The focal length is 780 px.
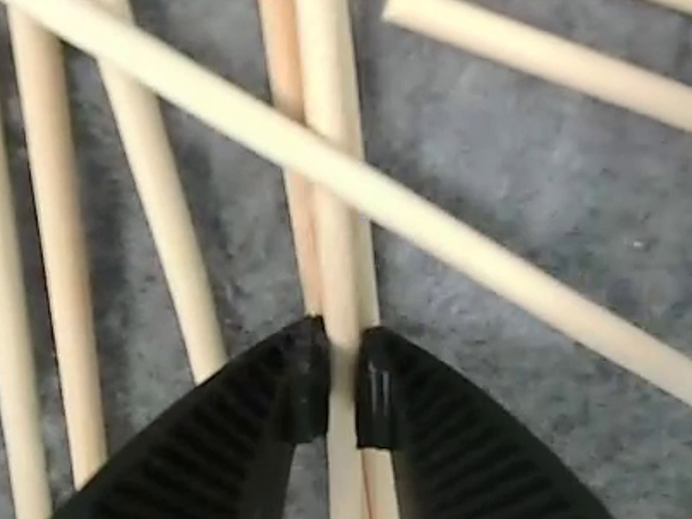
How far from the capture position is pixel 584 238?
0.448 feet

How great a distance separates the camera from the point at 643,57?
0.12 metres

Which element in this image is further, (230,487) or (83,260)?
(83,260)

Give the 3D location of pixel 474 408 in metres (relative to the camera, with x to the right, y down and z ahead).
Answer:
(0.018, 0.021, 0.109)

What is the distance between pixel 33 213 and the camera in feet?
0.44

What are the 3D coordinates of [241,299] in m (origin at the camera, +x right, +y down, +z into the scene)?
(-0.019, 0.007, 0.145)

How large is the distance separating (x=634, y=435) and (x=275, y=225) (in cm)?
8.5

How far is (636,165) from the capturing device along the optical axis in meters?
0.13

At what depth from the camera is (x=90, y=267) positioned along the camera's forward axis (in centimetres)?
14.0

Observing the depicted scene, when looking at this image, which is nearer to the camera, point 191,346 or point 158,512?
point 158,512

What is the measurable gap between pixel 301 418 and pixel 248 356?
1.2 centimetres

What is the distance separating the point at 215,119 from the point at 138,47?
1.4cm

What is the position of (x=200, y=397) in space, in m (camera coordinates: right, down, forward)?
(-0.020, 0.019, 0.109)

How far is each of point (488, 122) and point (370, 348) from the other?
41 millimetres

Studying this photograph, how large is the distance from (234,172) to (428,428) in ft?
0.18

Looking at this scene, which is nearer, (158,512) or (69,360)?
(158,512)

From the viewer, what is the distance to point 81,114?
4.96 inches

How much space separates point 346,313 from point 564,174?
1.72 inches

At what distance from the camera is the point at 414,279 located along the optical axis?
0.14m

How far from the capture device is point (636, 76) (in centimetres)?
11.8

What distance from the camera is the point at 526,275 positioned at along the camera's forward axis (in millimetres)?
123
